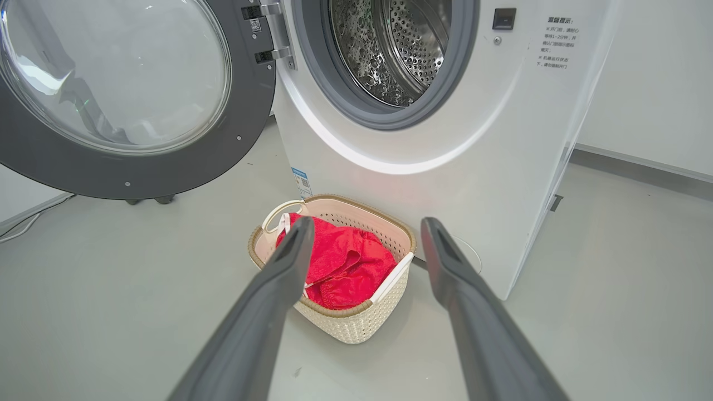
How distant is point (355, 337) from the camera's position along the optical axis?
0.434 metres

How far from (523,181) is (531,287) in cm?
30.1

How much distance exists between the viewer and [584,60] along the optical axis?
0.242 metres

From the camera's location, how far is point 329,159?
59.1cm

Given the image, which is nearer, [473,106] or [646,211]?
[473,106]

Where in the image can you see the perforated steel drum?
(401, 50)

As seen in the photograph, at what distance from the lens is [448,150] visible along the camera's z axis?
0.405 m

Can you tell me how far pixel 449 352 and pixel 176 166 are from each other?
554 millimetres

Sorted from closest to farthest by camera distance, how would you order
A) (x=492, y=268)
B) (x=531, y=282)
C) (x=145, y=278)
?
(x=492, y=268) < (x=531, y=282) < (x=145, y=278)

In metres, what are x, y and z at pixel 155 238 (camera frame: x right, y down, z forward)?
(-0.564, 0.111, 0.766)

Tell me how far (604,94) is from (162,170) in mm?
1027

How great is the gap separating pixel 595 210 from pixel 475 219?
49.2cm

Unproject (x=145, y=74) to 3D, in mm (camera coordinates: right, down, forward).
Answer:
(-293, -174, 374)

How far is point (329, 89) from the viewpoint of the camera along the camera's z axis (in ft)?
1.665

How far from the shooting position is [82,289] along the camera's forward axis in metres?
0.639

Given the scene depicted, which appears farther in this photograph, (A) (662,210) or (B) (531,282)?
(A) (662,210)

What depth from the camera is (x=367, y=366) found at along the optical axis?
44.1 centimetres

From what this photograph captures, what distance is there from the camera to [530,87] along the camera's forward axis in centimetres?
28.1
